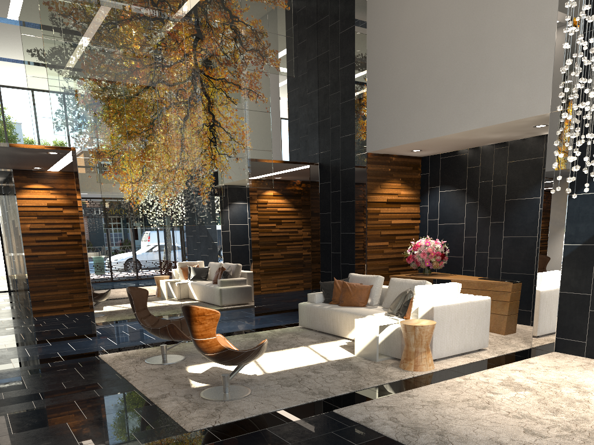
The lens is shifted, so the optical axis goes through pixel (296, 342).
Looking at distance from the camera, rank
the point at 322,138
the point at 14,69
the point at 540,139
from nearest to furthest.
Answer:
1. the point at 14,69
2. the point at 540,139
3. the point at 322,138

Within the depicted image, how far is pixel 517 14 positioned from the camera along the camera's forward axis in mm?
5950

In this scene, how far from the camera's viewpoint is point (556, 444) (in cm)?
355

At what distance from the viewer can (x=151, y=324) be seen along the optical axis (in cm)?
620

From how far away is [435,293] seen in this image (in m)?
5.93

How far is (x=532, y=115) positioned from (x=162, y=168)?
4.84m

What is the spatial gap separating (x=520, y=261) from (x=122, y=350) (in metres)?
6.08

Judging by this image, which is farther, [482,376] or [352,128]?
[352,128]

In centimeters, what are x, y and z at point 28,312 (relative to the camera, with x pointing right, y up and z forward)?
(-570, 63, 1060)

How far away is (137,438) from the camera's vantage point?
3851 millimetres

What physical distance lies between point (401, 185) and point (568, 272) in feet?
12.8

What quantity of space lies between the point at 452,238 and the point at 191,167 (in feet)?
15.0

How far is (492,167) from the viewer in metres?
7.92

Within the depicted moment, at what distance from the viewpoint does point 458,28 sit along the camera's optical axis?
21.8 feet

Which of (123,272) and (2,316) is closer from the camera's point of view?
(123,272)

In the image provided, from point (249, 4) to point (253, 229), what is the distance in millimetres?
5383

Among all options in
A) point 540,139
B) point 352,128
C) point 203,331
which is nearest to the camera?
point 203,331

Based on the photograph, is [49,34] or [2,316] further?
[2,316]

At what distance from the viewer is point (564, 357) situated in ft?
19.2

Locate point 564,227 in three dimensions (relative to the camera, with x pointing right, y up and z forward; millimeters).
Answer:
(3120, 1343, 5829)

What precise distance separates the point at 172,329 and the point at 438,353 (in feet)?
10.2

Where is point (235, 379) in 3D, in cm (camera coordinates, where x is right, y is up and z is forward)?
(-66, -39, 533)

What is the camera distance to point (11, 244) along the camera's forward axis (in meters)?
11.8
